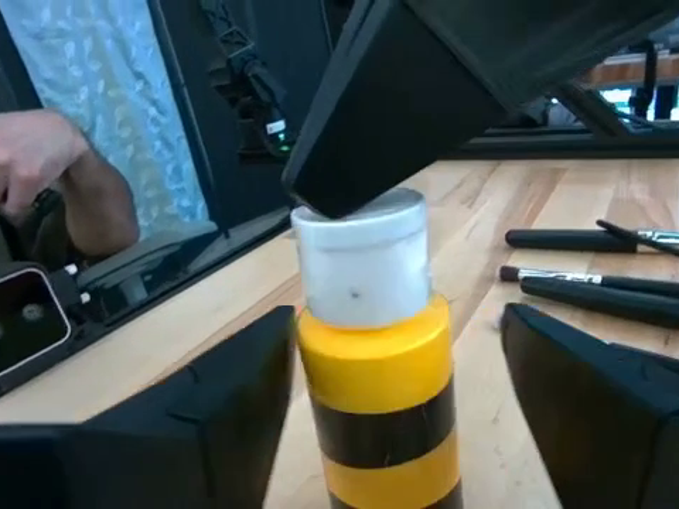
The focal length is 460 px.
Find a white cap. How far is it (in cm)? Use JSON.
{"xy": [364, 249], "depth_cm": 8.0}
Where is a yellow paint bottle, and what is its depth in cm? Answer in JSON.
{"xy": [374, 341], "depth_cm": 8.3}
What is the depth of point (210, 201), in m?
2.994
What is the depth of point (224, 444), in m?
0.065
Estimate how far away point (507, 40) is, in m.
0.077
